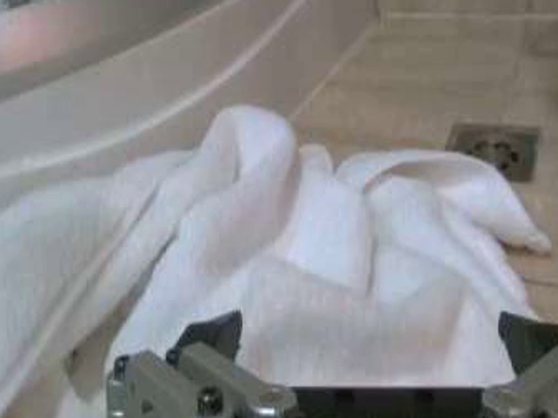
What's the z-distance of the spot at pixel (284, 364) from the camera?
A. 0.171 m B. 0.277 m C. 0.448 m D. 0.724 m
B
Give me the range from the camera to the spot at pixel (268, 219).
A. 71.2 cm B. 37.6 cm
B
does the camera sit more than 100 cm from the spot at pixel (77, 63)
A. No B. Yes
A
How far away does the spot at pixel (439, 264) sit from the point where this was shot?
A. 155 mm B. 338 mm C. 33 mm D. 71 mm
B
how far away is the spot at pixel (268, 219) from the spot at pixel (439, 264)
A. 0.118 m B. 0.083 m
A
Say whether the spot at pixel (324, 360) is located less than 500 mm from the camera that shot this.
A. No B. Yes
B
